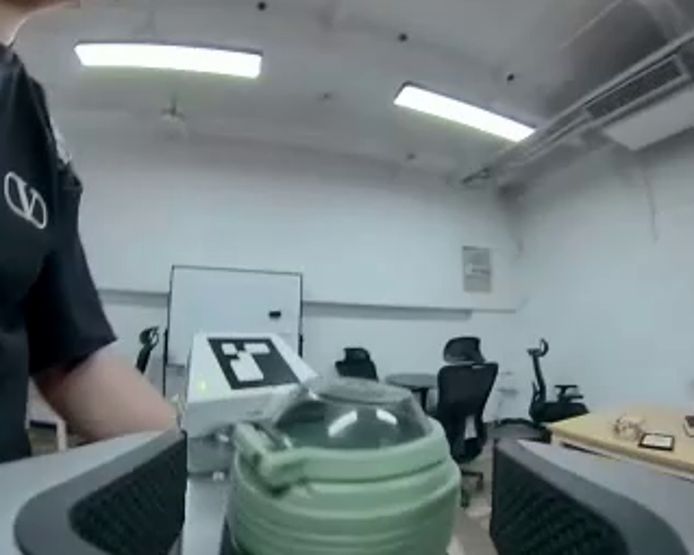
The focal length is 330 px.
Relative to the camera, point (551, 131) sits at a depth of 9.4 ft.
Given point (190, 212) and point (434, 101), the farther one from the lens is point (190, 212).
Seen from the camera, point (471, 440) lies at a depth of 7.0 ft.
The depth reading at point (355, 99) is 9.8 ft.
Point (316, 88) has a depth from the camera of 9.3 ft.
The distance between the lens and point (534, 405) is 9.8 ft.
